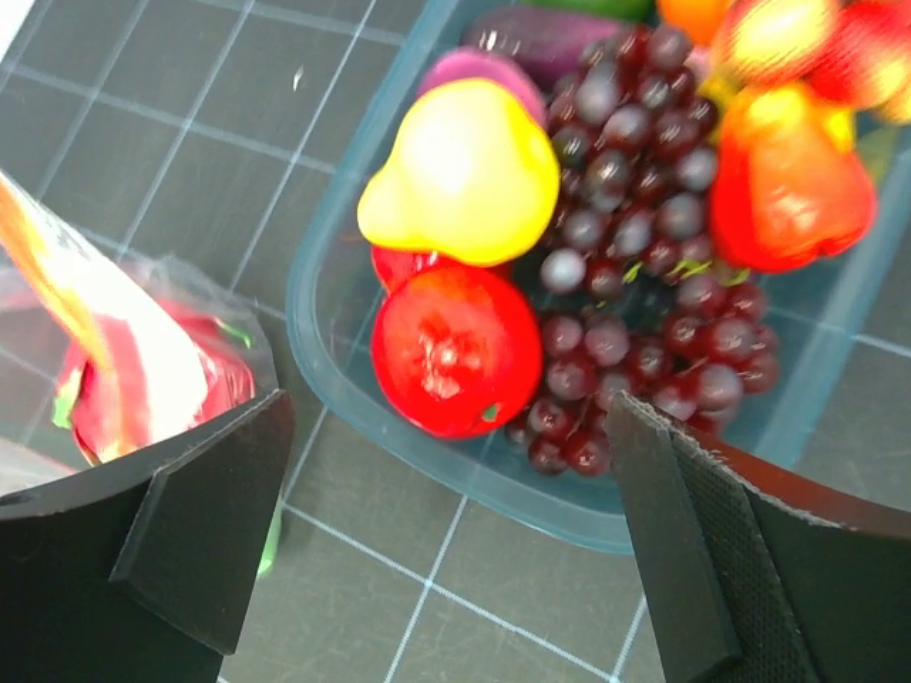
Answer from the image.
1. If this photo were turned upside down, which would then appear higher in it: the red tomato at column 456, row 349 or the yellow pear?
the red tomato
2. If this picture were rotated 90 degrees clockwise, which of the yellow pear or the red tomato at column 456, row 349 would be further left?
the red tomato
